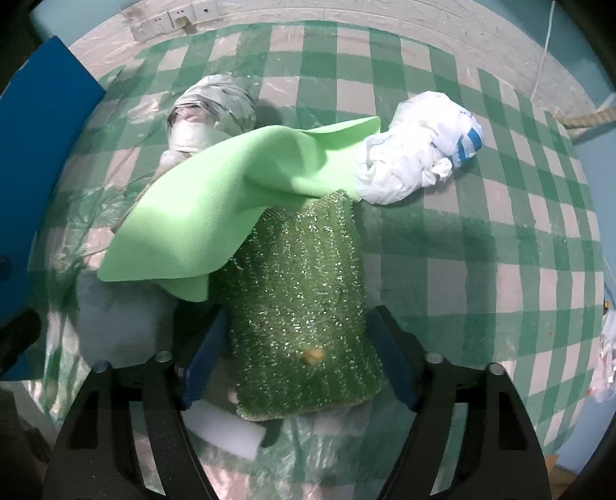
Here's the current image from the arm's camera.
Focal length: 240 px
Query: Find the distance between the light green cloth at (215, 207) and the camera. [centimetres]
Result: 7.7 centimetres.
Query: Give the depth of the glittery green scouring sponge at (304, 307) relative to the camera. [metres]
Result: 0.103 metres.
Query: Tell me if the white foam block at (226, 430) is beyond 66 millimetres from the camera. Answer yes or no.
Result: Yes.
